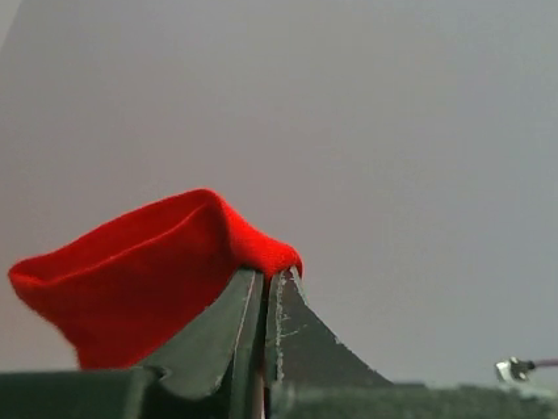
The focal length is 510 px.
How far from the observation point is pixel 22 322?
2.692 feet

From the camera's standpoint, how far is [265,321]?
3.96 inches

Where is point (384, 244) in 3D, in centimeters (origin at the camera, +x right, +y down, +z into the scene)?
(16.4, 5.5, 79.9)

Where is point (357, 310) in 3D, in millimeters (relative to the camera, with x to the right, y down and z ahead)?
(129, 165, 843)

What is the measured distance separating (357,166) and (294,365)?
68.5 centimetres

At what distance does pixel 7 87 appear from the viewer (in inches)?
26.85

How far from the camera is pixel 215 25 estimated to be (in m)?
0.663

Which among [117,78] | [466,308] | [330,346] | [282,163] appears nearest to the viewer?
[330,346]

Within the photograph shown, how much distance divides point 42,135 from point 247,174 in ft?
0.940

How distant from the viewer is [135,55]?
0.673 metres

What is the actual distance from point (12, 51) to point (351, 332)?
65.2cm

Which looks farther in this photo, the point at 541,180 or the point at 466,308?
the point at 466,308

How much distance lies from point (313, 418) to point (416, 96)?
726 millimetres

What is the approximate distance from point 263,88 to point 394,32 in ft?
0.635

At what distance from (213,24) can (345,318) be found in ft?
1.641

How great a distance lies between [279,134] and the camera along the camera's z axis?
0.724m

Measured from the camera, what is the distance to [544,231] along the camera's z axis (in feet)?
2.637

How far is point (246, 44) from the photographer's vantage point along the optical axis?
674mm

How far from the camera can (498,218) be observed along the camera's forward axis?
31.15 inches

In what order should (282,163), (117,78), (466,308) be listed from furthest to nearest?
(466,308), (282,163), (117,78)

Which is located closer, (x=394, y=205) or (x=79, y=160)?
(x=79, y=160)

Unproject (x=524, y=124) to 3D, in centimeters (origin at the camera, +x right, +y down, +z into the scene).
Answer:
(36.2, -12.6, 73.3)

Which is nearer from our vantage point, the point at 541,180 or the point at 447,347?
the point at 541,180
